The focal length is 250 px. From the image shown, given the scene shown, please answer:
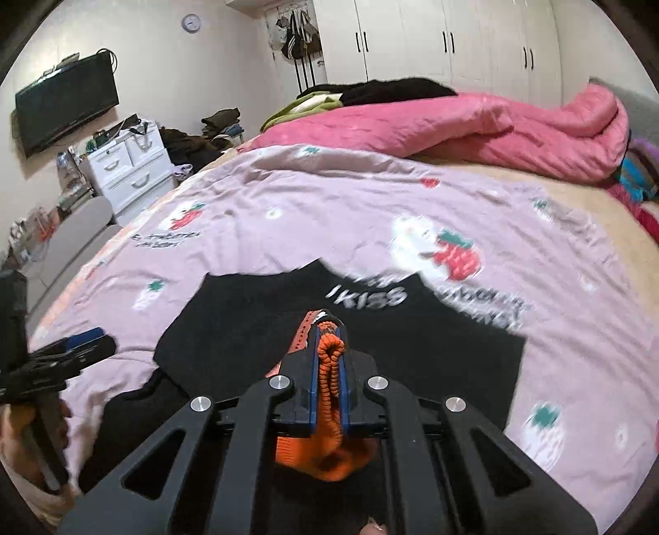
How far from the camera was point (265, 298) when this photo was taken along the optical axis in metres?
0.313

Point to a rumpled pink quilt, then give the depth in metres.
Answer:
(473,123), 0.567 metres

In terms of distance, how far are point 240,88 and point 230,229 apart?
8.931 feet

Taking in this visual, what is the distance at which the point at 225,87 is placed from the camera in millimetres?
1967

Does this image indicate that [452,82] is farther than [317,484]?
Yes

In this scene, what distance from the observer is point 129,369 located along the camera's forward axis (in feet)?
0.821

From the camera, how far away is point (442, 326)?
0.806ft

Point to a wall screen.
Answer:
[66,103]

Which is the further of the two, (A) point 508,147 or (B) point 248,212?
(A) point 508,147

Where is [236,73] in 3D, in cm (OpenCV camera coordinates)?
(-101.0, -219.2, 203.0)

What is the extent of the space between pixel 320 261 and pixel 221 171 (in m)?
0.515

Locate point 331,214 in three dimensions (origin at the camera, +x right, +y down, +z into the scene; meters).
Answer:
(0.007, -0.102, 0.452)

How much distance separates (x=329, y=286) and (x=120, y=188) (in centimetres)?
151.2

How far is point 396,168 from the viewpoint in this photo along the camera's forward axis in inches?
22.81

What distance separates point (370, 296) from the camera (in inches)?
11.50

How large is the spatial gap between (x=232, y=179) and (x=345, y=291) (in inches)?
19.61

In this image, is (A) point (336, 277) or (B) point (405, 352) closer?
(B) point (405, 352)

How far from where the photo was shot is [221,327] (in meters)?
0.279

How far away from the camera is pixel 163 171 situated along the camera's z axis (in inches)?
51.99
